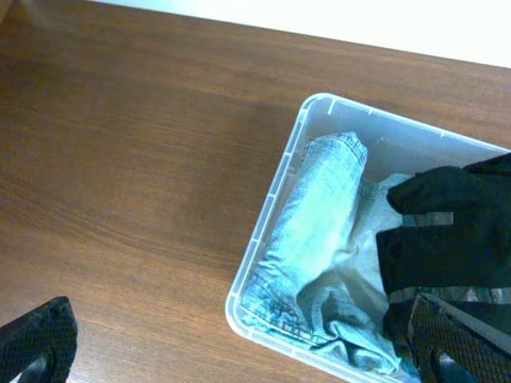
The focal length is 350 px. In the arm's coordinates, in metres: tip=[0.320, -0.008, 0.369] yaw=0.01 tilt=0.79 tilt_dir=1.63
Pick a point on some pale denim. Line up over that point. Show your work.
Pale denim: at (314, 297)
Spot straight below the gripper: (255, 312)
Error right in the image ≈ 0.062 m
Error up in the image ≈ 0.015 m
Image right, in the arm's axes = (cos(yaw), sin(yaw)) = (cos(0.01), sin(0.01)) = (1.000, 0.010)
Image up, in the arm's axes = (-sin(yaw), cos(yaw)) = (-0.010, 1.000)
Move = error right × image right + error up × image up = 0.062 × (1.000, 0.010) + 0.015 × (-0.010, 1.000) = (0.062, 0.016) m
Target = tip + move = (0.320, -0.008) + (0.062, 0.016) = (0.382, 0.008) m
Distance to move = √(0.062² + 0.016²) = 0.064 m
Already lined up (within 0.02 m)? 0.064 ≥ 0.02, so no
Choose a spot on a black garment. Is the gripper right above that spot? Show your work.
Black garment: at (465, 253)
Spot straight below the gripper: (255, 312)
Error right in the image ≈ 0.191 m
Error up in the image ≈ 0.052 m
Image right, in the arm's axes = (cos(yaw), sin(yaw)) = (cos(0.01), sin(0.01)) = (1.000, 0.010)
Image up, in the arm's axes = (-sin(yaw), cos(yaw)) = (-0.010, 1.000)
Move = error right × image right + error up × image up = 0.191 × (1.000, 0.010) + 0.052 × (-0.010, 1.000) = (0.190, 0.054) m
Target = tip + move = (0.320, -0.008) + (0.190, 0.054) = (0.510, 0.046) m
Distance to move = √(0.190² + 0.054²) = 0.198 m
Lined up (within 0.02 m)? 0.198 ≥ 0.02, so no
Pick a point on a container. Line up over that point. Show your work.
Container: at (411, 147)
Spot straight below the gripper: (255, 312)
Error right in the image ≈ 0.184 m
Error up in the image ≈ 0.187 m
Image right, in the arm's axes = (cos(yaw), sin(yaw)) = (cos(0.01), sin(0.01)) = (1.000, 0.010)
Image up, in the arm's axes = (-sin(yaw), cos(yaw)) = (-0.010, 1.000)
Move = error right × image right + error up × image up = 0.184 × (1.000, 0.010) + 0.187 × (-0.010, 1.000) = (0.182, 0.189) m
Target = tip + move = (0.320, -0.008) + (0.182, 0.189) = (0.502, 0.181) m
Distance to move = √(0.182² + 0.189²) = 0.262 m
Already lined up (within 0.02 m)? 0.262 ≥ 0.02, so no
